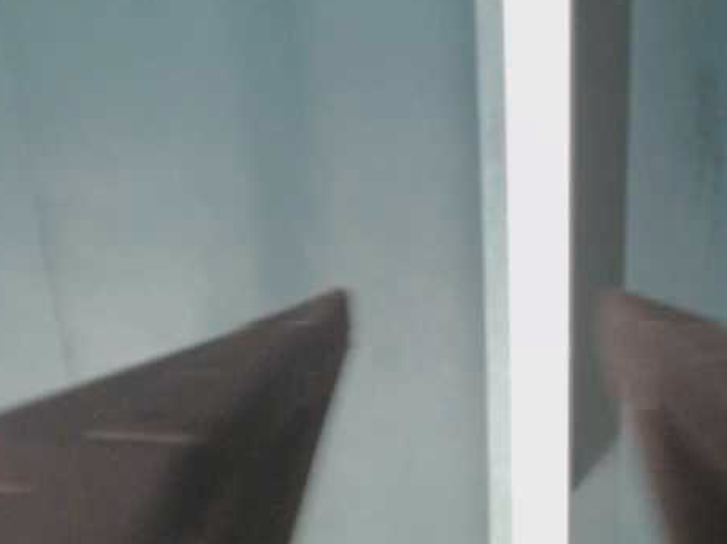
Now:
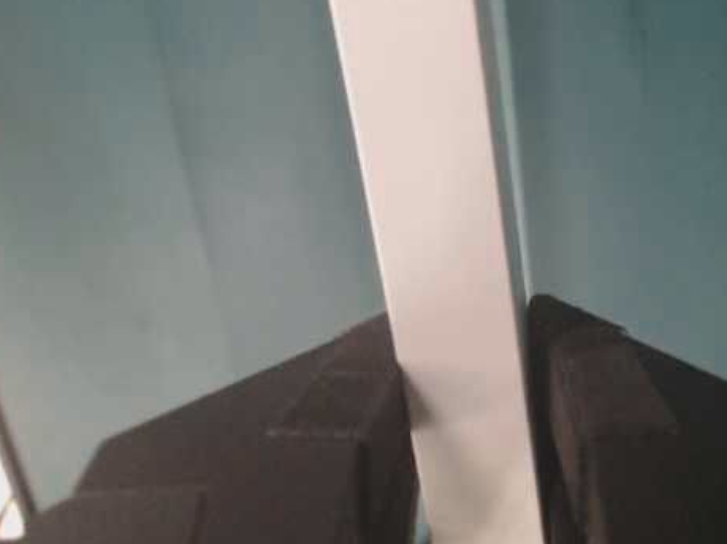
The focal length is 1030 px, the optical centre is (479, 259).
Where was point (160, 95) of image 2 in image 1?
[3, 157]
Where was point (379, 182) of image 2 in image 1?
moved
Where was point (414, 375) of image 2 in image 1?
moved
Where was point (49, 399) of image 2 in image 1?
out of view
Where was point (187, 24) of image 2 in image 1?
[47, 59]
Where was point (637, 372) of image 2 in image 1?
on the gripper
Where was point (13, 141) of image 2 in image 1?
out of view
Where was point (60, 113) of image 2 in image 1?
out of view
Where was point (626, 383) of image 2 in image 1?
on the gripper
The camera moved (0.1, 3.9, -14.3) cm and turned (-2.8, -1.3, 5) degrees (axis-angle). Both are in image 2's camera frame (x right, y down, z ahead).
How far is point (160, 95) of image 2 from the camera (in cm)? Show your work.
In image 1: (3, 157)
Lens distortion: small
Without the rotation = (3, 157) rotated by (2.8, 1.3, -5) degrees = (20, 148)
Disparity in x = 20 − 160 = -140 px
Pixels from centre = 20 − 479 = -459 px
Depth = (focal length × move right − pixels from centre × move ahead) / disparity = (1030 × 0.1 − (-459) × (-14.3)) / (-140) = (103 − 6563.7) / (-140) = -6460.7 / (-140) = 46.1 cm
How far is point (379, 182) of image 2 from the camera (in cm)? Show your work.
In image 1: it moved, so can't triangulate
Depth by eye ≈ 11.3 cm
